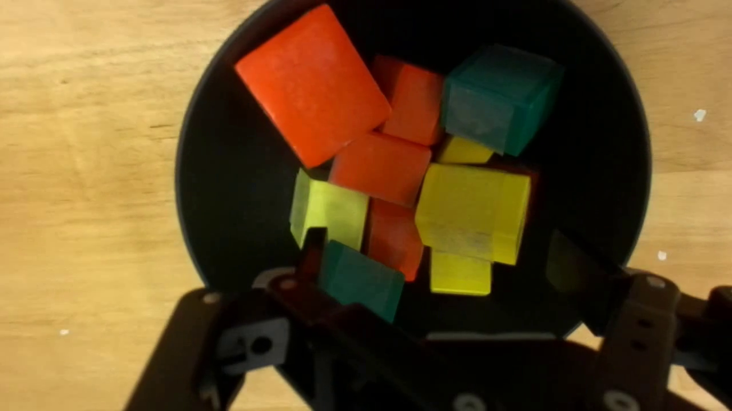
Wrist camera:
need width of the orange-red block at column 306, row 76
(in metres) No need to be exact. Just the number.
0.04
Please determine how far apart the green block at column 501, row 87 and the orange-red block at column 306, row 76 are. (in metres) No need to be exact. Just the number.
0.07
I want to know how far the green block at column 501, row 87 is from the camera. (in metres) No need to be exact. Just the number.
0.15
